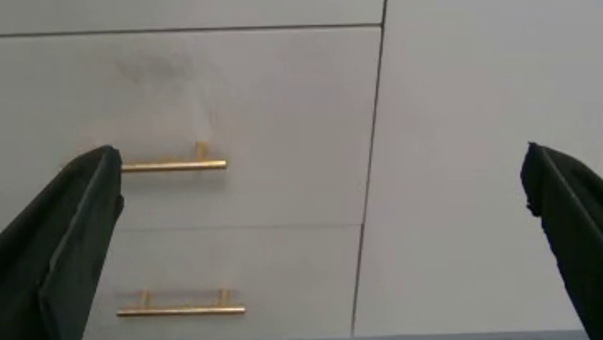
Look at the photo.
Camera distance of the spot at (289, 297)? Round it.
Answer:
65 cm
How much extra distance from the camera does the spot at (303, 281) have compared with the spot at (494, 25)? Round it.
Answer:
22 cm
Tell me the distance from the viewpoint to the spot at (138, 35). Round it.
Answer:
40 cm
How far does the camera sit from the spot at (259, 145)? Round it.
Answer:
48 cm
